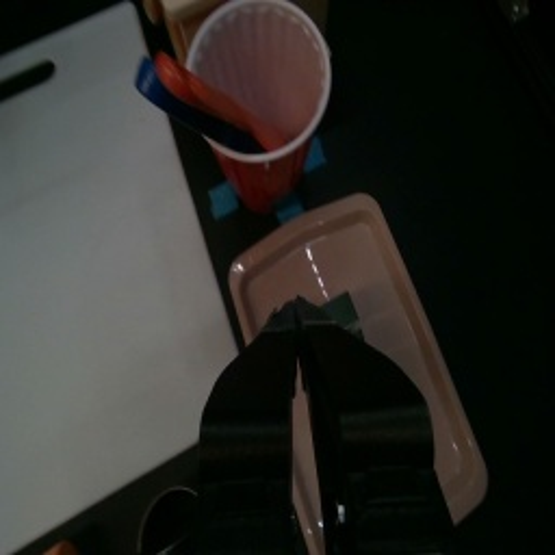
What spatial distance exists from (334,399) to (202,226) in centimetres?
28.1

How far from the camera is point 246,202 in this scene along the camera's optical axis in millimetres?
327

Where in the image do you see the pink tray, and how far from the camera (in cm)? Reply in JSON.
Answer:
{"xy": [406, 328], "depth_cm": 31.2}

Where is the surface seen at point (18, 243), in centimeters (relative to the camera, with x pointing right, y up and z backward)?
(-26.1, 2.6, -33.6)

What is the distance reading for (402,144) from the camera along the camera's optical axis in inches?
14.10

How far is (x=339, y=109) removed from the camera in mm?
369

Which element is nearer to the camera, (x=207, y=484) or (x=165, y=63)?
(x=207, y=484)

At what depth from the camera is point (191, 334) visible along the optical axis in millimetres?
313

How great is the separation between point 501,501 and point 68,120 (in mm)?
504

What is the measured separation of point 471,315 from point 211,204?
26.3 centimetres

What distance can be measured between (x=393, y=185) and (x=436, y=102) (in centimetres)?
9.5

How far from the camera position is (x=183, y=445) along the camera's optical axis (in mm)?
290

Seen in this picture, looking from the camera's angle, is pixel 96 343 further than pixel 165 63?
Yes

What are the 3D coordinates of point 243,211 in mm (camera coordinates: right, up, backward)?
(-36, 50, -342)

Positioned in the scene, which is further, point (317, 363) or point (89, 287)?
point (89, 287)

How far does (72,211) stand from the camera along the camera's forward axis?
0.344 m

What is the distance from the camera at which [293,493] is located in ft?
0.902

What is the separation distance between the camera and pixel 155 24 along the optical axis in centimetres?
40.2
